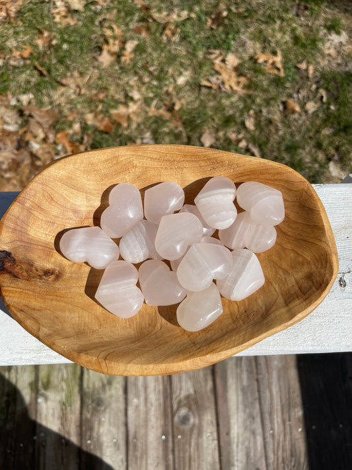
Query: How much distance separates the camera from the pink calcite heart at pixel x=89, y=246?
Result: 43.1 cm.
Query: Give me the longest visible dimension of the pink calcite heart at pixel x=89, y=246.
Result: around 4.2 cm
